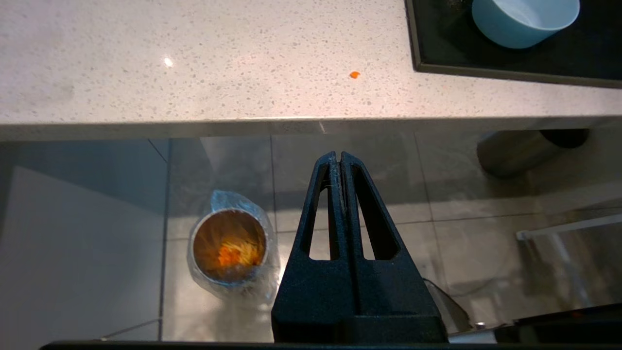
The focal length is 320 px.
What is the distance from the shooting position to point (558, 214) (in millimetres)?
1190

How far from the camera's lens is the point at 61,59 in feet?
0.96

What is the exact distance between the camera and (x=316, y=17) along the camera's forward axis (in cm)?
34.6

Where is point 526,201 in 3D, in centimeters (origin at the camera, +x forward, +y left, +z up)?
(118.9, -81.5, -8.3)

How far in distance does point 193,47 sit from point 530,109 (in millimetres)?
373

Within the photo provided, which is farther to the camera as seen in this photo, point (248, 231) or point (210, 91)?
point (248, 231)

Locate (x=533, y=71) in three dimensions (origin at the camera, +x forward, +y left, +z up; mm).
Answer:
(366, -260, 128)

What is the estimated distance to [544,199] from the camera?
1.21 metres

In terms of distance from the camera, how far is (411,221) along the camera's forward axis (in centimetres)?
110.5

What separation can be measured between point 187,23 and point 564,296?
141.8cm

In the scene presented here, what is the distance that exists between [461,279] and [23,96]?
1.18 meters

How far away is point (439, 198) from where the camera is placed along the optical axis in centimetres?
114.3

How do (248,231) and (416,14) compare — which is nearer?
(416,14)

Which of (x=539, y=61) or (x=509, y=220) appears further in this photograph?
(x=509, y=220)

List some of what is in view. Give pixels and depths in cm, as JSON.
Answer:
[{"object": "trash bin", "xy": [228, 245], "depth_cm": 91.0}]

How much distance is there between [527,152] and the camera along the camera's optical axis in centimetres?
109.7

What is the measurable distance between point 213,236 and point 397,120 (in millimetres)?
653

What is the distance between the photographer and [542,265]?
113.2cm
